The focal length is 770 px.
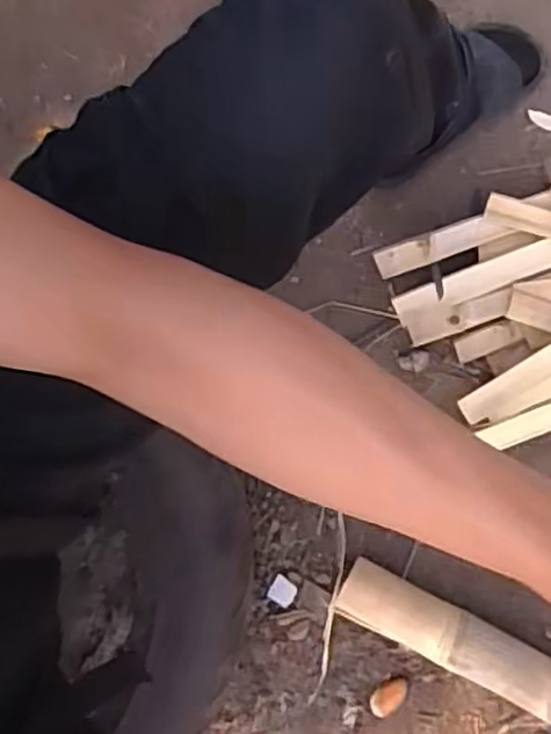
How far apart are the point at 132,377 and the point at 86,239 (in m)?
0.063

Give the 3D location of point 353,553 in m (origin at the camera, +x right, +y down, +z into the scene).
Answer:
(0.093, 0.211, 0.915)

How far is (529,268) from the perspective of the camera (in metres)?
0.839

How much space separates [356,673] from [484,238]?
1.684ft

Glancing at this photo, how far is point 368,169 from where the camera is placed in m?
0.467

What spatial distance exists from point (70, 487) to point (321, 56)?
0.332 meters

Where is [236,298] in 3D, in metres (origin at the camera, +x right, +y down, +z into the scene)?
(-0.017, -0.032, 0.346)

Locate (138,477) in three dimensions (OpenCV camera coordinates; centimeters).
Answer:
(-12.6, 10.0, 77.1)

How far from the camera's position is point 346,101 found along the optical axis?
1.422 ft

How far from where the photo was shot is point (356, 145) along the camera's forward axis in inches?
17.79

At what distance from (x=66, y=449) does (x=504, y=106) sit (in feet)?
2.107

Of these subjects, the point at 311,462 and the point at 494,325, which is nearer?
the point at 311,462

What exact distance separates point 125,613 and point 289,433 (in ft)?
1.621

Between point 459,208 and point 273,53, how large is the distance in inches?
20.92

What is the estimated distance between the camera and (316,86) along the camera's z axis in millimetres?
427

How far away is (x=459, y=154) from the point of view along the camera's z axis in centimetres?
92.5

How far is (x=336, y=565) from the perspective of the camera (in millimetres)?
915

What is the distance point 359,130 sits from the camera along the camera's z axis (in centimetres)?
44.6

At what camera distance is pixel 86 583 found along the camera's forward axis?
0.785 meters
